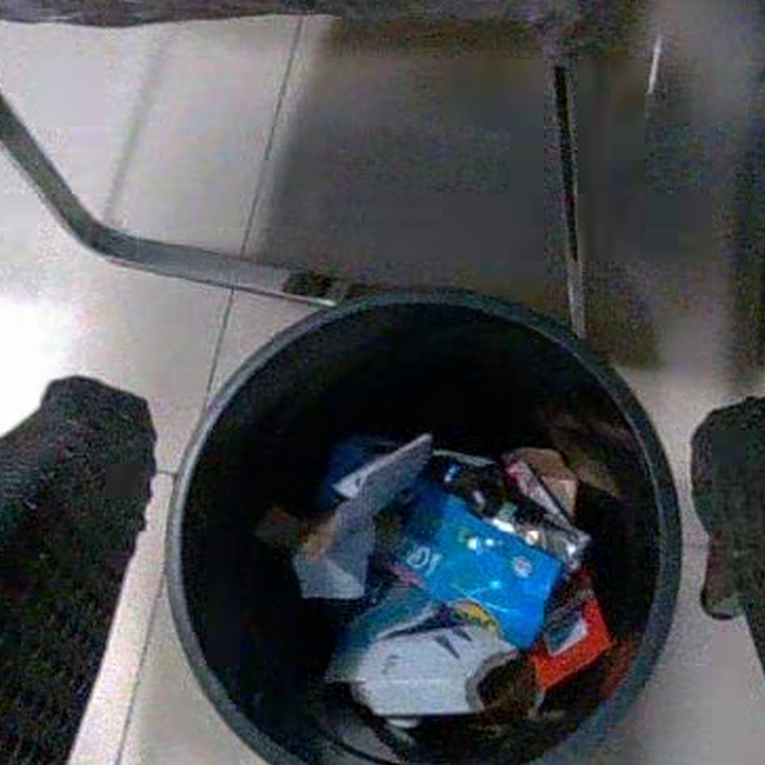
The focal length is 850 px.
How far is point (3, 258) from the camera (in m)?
0.888
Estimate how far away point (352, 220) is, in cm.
81.7
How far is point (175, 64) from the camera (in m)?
0.929
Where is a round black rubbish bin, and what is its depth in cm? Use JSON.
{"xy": [312, 384], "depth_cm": 54.0}
